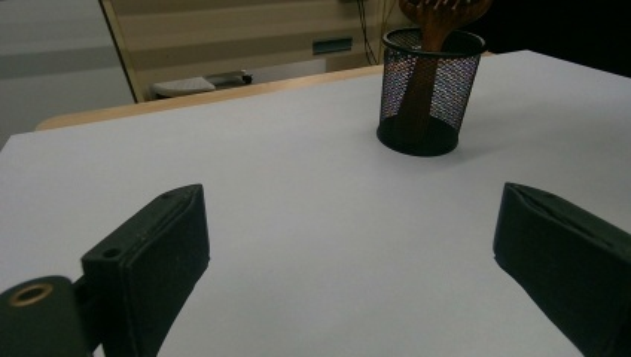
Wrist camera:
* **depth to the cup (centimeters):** 27.6
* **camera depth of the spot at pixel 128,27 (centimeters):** 116.1
